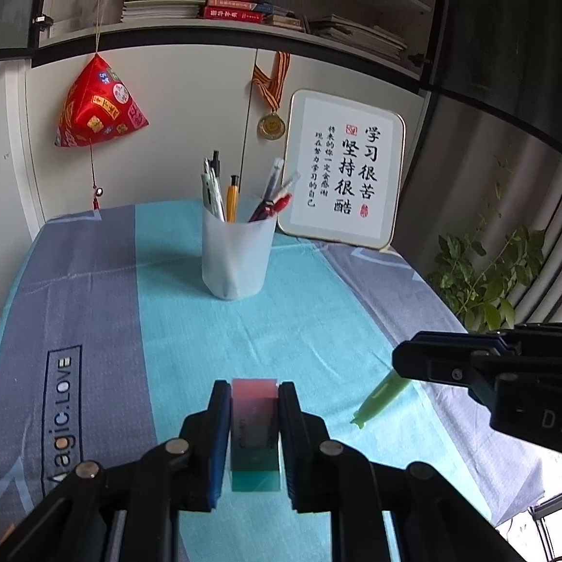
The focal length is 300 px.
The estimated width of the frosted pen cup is 7 centimeters.
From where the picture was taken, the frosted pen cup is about 28 centimeters away.
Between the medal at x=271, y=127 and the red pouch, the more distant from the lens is the medal.
